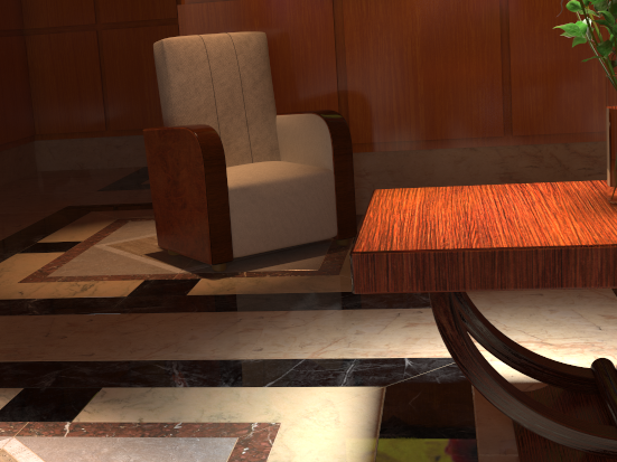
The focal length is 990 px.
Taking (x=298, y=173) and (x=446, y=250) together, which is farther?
(x=298, y=173)

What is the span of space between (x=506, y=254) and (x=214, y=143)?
223 centimetres

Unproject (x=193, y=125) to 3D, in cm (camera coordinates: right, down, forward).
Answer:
(-47, -43, 403)

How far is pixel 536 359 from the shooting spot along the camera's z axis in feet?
8.11

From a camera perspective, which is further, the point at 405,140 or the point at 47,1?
the point at 47,1

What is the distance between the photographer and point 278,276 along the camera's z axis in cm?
394

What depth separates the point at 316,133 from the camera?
4.32 meters

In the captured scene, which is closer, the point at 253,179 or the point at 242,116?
the point at 253,179

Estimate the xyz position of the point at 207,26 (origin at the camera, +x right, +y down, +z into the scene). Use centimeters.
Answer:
(-51, -104, 496)

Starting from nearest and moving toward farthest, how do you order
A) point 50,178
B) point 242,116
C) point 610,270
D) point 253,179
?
1. point 610,270
2. point 253,179
3. point 242,116
4. point 50,178

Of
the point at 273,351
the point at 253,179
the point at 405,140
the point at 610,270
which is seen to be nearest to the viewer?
the point at 610,270

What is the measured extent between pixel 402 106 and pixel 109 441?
2.88 meters

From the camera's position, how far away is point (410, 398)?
8.57 feet

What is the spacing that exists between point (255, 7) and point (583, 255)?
3334 mm

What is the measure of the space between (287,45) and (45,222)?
1693 mm

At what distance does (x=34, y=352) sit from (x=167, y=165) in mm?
1266

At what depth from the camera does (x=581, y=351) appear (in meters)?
2.89

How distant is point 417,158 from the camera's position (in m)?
5.00

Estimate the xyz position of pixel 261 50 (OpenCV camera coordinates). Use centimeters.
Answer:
(-22, -83, 453)

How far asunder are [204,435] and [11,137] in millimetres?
5132

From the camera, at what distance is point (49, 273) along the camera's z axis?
13.9 ft

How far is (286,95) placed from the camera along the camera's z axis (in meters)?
4.98

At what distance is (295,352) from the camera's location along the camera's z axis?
3022 millimetres
